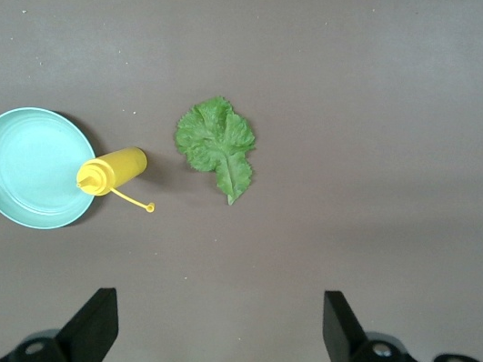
Q: If the aim is to nudge the yellow squeeze bottle at <114, 169> so it ends up nearer the green lettuce leaf, should the gripper contact the yellow squeeze bottle at <114, 169> on its left or right side from the camera's perspective?
A: left
Q: To wedge a folded napkin into the gap between the yellow squeeze bottle at <114, 169> and the green lettuce leaf, which side of the yellow squeeze bottle at <114, 169> should it go against, from the camera's view: left or right?
A: right
